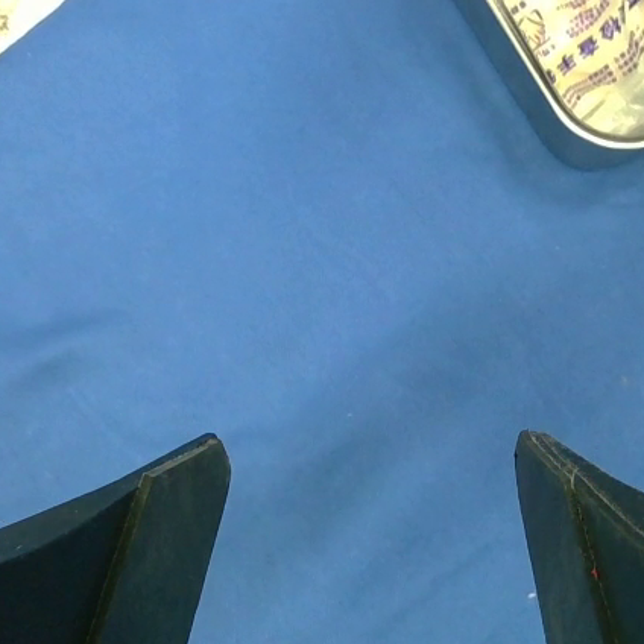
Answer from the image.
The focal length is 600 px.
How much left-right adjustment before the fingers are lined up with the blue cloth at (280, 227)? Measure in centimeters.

4.3 centimeters left

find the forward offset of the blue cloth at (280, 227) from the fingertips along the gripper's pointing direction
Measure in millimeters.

about 133 millimeters

